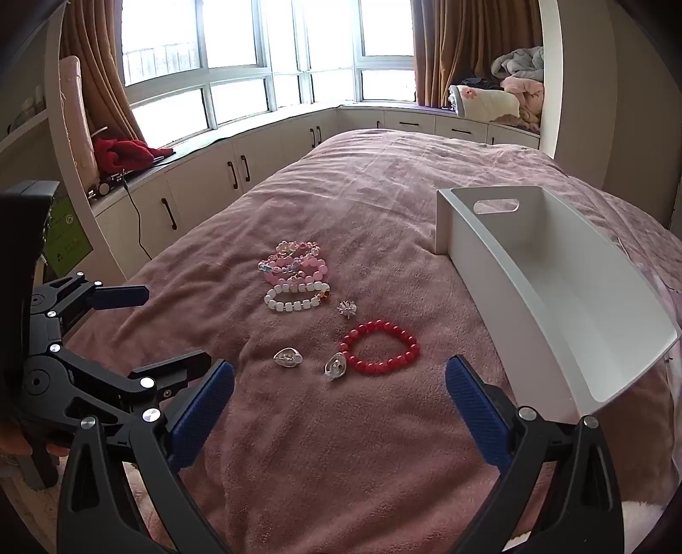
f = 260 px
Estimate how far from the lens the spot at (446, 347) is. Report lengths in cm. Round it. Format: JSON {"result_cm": 24}
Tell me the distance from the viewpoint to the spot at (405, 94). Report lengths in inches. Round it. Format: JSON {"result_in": 72}
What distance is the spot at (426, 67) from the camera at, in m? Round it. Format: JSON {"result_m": 1.45}
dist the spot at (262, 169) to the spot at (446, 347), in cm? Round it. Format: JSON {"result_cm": 120}
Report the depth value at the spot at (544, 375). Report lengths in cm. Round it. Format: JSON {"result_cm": 13}
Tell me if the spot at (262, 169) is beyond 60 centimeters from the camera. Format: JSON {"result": true}
